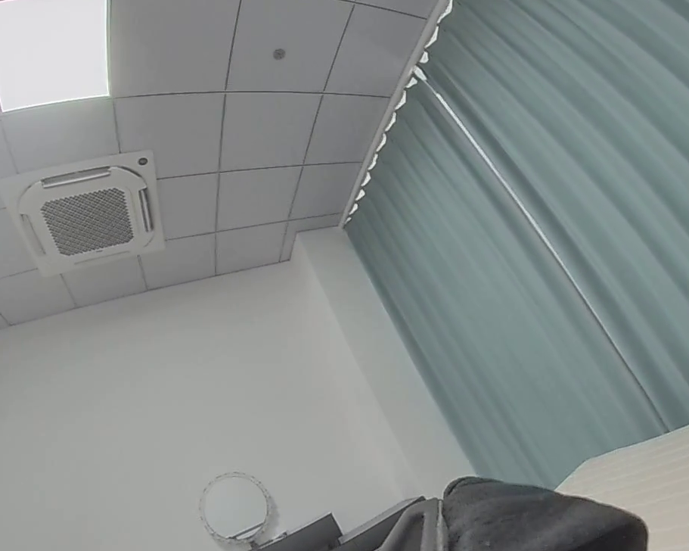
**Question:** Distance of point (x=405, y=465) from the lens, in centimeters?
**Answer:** about 262.7 cm

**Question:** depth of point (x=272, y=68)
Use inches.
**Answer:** about 83.9 in

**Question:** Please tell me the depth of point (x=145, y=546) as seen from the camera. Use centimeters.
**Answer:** about 222.1 cm

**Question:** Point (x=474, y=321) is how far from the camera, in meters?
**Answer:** about 2.376 m

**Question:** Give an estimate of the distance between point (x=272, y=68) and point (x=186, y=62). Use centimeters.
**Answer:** about 47.5 cm

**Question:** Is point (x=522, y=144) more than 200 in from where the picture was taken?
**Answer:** no

